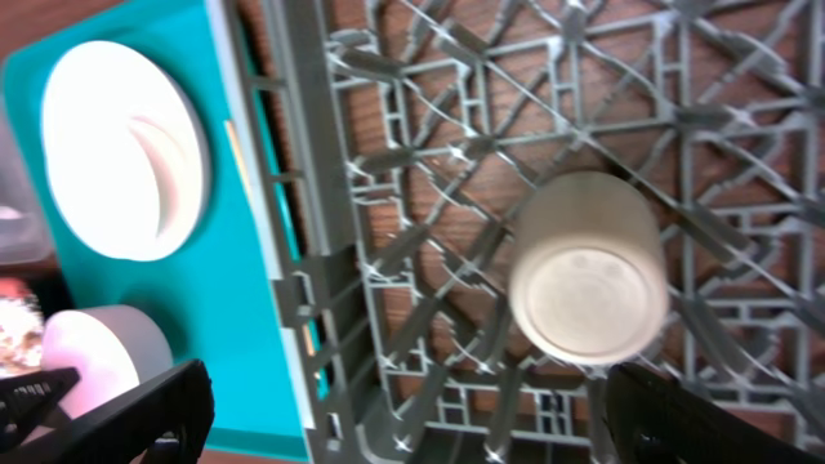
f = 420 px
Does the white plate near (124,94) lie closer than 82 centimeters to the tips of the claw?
Yes.
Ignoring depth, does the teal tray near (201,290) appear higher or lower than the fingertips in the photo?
Higher.
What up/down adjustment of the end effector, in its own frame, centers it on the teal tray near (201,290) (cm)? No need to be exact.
14 down
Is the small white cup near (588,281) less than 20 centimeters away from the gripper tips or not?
Yes.
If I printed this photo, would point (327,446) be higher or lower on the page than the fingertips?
Lower.
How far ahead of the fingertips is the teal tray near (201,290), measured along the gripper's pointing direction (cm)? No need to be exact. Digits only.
26
